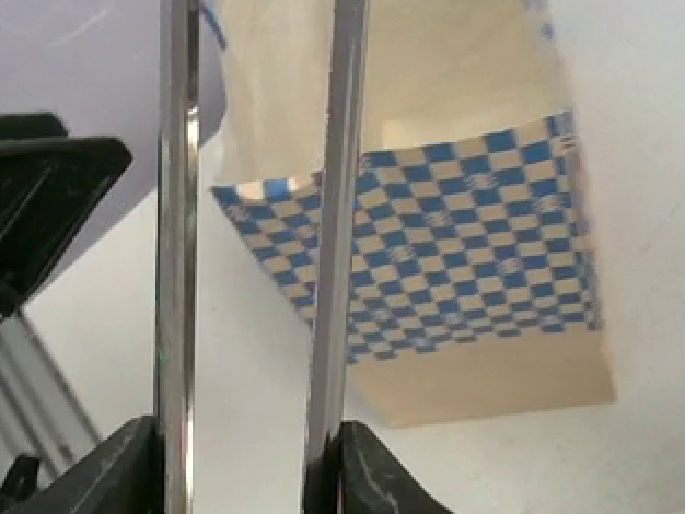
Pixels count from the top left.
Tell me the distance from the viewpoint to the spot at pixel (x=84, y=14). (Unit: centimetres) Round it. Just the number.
71
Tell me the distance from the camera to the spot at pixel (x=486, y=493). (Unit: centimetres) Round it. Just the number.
54
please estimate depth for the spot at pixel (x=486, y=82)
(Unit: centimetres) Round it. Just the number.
35
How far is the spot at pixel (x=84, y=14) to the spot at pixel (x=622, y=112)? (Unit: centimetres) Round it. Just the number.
43
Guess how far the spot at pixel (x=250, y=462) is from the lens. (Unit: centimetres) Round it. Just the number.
61
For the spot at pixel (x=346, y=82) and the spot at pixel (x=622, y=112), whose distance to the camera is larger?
spot at pixel (x=622, y=112)
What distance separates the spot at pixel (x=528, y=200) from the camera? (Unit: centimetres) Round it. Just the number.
37
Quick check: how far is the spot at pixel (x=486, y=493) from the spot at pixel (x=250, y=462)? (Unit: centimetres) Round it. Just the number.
17
